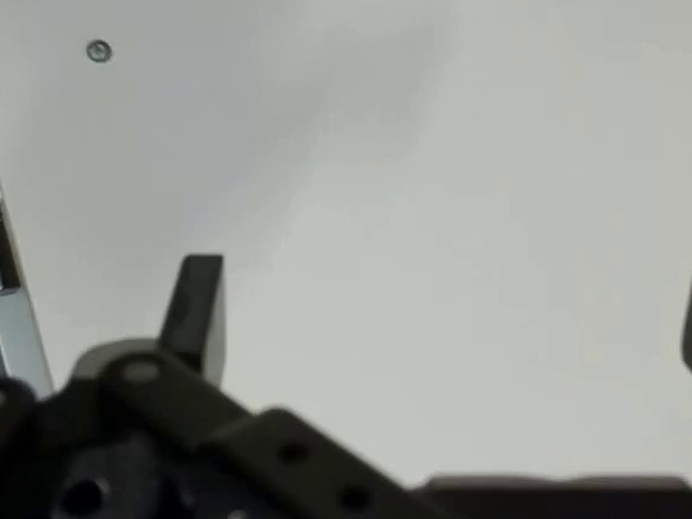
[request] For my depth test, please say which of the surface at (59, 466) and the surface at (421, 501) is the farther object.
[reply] surface at (59, 466)
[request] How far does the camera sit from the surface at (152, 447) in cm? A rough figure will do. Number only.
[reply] 11
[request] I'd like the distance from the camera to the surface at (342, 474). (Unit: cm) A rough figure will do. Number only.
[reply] 9
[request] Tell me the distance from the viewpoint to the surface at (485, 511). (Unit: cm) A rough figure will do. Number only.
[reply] 10
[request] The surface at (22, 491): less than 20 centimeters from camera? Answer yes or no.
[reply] Yes
